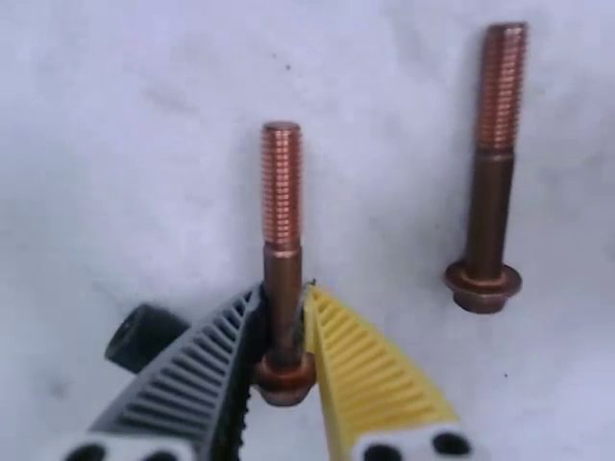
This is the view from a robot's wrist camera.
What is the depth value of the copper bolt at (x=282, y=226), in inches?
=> Approximately 4.2in.
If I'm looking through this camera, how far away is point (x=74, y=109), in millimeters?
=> I'd say 101mm.
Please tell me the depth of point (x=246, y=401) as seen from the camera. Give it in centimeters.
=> Estimated at 10.0cm.
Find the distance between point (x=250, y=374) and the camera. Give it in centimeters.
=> 10.4cm from the camera.
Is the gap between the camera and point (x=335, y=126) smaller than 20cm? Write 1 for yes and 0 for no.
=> 1
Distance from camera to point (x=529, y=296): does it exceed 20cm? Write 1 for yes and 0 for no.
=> 0
